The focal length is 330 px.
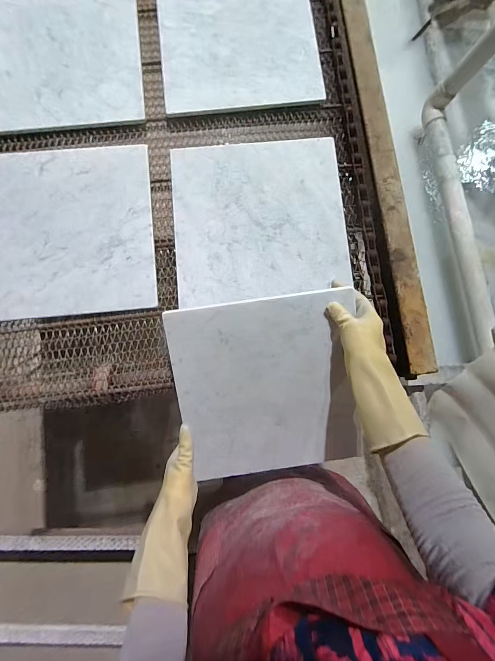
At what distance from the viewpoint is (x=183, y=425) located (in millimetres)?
543

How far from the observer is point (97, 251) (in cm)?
56.8

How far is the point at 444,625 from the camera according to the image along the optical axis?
231 mm

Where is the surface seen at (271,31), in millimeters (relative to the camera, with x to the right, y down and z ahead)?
(47, -578, 634)

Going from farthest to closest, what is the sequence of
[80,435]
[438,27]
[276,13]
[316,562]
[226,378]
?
[438,27] > [80,435] > [276,13] > [226,378] > [316,562]

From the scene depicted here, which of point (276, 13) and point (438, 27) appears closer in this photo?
point (276, 13)

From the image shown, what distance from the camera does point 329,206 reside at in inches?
22.88

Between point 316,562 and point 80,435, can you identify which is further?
point 80,435

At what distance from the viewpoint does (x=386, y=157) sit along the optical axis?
61.0cm

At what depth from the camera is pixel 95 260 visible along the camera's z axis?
1.857 ft

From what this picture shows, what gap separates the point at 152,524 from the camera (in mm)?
468

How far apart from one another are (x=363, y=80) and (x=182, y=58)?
0.348 meters

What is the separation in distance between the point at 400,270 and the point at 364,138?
26.5 centimetres

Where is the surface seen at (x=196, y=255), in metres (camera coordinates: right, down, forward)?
(-0.089, -0.130, 0.570)

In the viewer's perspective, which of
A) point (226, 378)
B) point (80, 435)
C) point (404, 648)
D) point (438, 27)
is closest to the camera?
point (404, 648)

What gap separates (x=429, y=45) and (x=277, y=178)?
4.995ft

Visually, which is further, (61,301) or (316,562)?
(61,301)

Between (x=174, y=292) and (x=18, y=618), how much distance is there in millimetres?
1536

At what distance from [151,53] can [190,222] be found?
1.225 ft

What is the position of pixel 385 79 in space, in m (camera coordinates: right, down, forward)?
(0.670, -1.221, 1.596)

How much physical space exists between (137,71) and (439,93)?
1.209 m

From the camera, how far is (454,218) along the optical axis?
1.234 m

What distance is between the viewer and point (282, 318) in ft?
1.687
